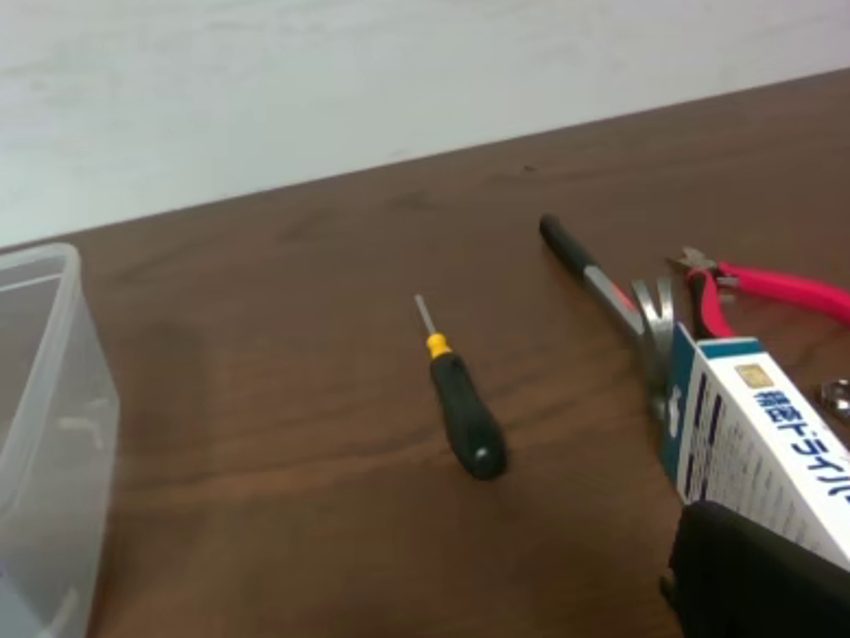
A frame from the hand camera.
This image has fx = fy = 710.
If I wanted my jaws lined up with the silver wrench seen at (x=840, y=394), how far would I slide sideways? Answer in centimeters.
right: 22.4 cm
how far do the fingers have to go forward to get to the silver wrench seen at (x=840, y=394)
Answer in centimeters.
19.3 cm
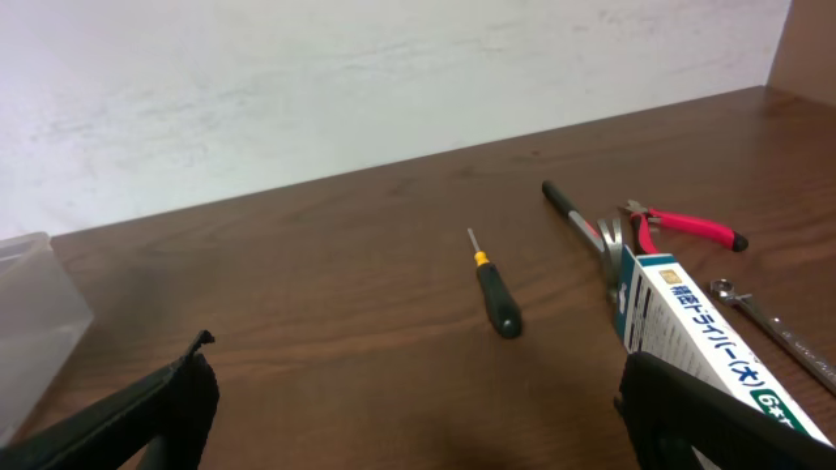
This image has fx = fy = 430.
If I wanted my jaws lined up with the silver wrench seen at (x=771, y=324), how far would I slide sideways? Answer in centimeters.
right: 23.1 cm
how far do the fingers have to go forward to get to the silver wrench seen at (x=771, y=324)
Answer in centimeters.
15.4 cm
